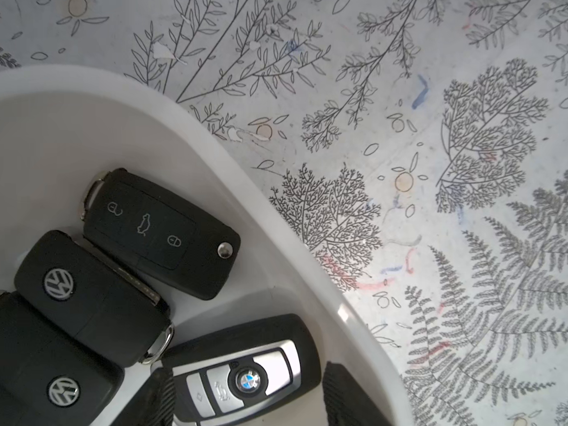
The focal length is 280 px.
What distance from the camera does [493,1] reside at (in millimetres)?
147

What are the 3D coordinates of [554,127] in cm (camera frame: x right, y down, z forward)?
(13.1, -3.9, 15.8)

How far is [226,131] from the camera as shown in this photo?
128mm

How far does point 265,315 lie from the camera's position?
0.134m

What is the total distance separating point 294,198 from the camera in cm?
13.7

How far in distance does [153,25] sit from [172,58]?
1.5 centimetres

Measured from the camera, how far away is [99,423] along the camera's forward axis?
123mm

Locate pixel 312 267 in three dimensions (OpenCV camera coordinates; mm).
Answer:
(7, 13, 72)

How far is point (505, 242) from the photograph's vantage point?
15.9 centimetres

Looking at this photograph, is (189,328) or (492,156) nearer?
(189,328)

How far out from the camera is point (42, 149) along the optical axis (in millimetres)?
79

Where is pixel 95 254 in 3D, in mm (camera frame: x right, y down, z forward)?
(-85, 18, 114)

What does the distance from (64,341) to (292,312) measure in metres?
0.103

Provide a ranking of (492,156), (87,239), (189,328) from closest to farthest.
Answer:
(87,239), (189,328), (492,156)

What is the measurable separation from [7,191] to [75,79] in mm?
60

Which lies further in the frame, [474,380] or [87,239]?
[474,380]

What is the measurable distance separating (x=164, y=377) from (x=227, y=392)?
47mm

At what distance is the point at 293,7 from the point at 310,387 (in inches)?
6.32

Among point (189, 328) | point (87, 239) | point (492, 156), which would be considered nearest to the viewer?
point (87, 239)

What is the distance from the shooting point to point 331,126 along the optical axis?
137 mm

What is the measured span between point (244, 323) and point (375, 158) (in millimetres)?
97

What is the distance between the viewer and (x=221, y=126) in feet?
0.419
